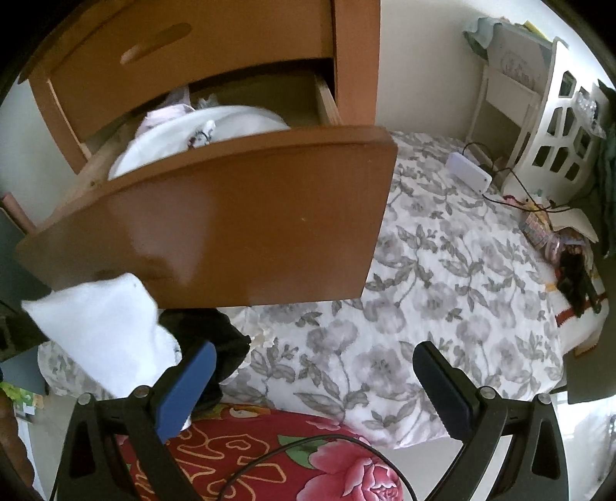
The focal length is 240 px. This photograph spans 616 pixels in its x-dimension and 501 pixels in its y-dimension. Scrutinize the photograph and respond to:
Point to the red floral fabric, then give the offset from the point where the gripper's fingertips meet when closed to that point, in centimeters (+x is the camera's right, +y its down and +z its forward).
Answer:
[308,459], offset (-0.4, 11.5, 1.7)

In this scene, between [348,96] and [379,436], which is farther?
[379,436]

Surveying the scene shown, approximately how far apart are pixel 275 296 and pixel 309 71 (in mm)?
323

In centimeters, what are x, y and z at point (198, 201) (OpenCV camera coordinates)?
(-5.2, -3.2, 9.7)

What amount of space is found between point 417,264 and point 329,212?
0.29 m

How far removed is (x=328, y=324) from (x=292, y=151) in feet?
0.87

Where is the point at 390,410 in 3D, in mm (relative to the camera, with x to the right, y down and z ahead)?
(100, 176, 252)

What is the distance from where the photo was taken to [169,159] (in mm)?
84

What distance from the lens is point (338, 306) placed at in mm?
328

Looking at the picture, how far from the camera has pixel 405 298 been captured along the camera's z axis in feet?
1.06

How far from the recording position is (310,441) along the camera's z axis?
17.2 centimetres

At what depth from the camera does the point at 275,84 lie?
0.27 metres

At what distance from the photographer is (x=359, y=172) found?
0.293 feet

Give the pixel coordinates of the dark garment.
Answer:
[216, 339]

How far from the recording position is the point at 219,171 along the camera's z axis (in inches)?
3.34

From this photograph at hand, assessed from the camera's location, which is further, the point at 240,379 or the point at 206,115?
the point at 240,379

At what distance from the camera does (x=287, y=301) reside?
19.6 cm

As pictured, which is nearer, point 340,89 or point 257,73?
point 340,89

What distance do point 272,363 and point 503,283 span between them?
40.6 centimetres
